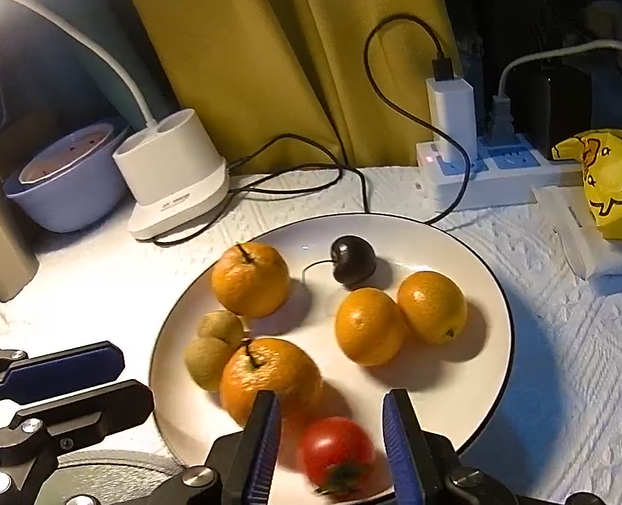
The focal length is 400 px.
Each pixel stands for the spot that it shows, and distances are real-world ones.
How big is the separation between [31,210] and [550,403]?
1.488ft

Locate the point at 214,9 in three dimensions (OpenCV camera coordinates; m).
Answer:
(-0.078, -0.197, 0.277)

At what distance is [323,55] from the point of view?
30.3 centimetres

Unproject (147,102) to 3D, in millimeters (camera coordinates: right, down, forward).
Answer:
(-157, -146, 348)

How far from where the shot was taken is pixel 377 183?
33.2cm

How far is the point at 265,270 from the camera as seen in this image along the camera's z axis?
214 millimetres

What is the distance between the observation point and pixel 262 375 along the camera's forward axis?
0.155m

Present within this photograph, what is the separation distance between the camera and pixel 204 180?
0.365m

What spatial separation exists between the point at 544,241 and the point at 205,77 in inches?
12.12

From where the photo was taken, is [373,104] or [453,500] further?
[373,104]

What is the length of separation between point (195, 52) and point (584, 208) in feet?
1.081

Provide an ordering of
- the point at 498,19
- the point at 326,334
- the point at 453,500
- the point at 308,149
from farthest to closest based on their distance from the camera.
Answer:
1. the point at 308,149
2. the point at 498,19
3. the point at 326,334
4. the point at 453,500

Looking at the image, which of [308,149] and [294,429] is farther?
[308,149]

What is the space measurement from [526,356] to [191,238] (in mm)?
266

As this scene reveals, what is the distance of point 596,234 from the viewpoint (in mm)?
199

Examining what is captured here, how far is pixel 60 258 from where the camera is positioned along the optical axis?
1.189 ft

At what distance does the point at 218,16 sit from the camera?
11.07 inches

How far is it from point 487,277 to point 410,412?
0.353 feet

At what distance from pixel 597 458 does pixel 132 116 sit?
0.443m

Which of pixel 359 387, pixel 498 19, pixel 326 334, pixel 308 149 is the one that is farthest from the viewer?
pixel 308 149

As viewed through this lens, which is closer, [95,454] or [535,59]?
[95,454]

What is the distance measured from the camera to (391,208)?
301 mm

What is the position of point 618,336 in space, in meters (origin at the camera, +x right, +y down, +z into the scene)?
(0.161, 0.040, 0.164)
